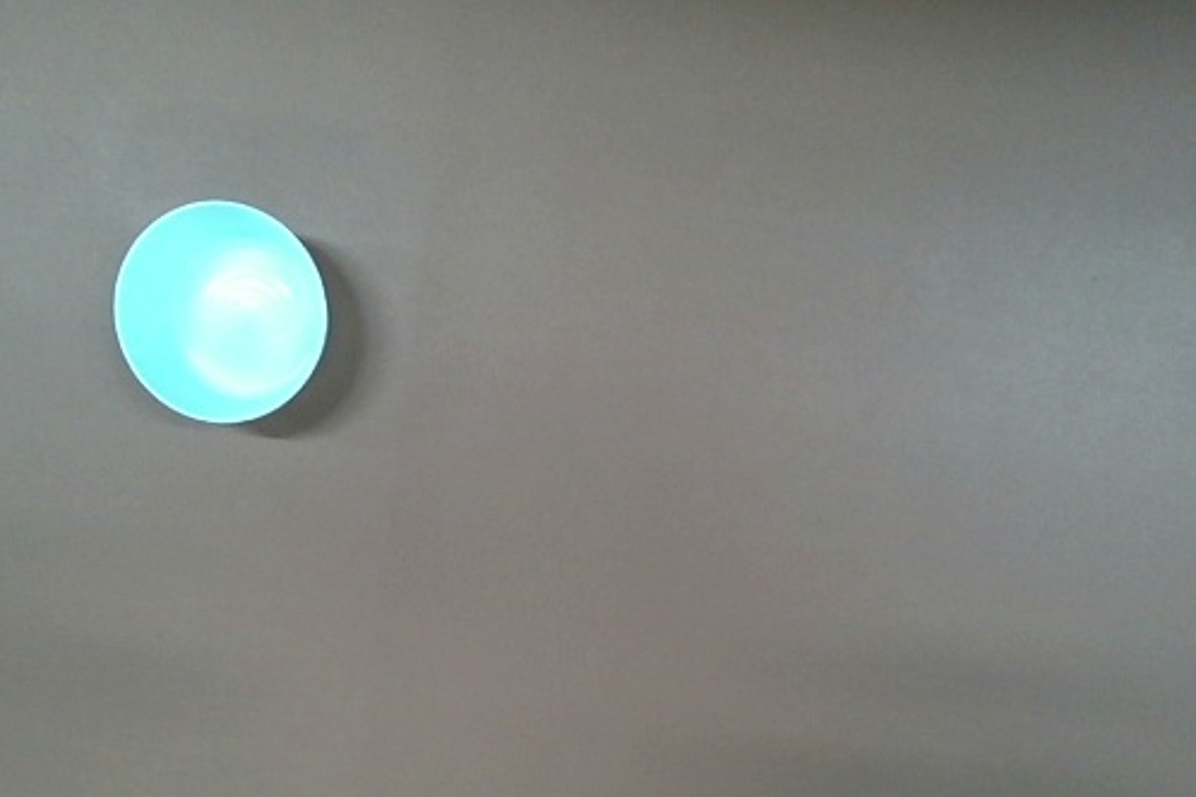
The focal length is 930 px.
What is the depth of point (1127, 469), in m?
0.539
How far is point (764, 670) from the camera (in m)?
0.567
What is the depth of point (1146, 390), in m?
0.532
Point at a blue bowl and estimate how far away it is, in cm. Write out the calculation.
Location: (222, 318)
Endpoints: (219, 202), (219, 421)
Apparent size = 421 - 202 = 219 px
True size ≈ 12.1 cm
Distance = focal length · true size / apparent size = 930 · 12.1 / 219 = 51.4 cm
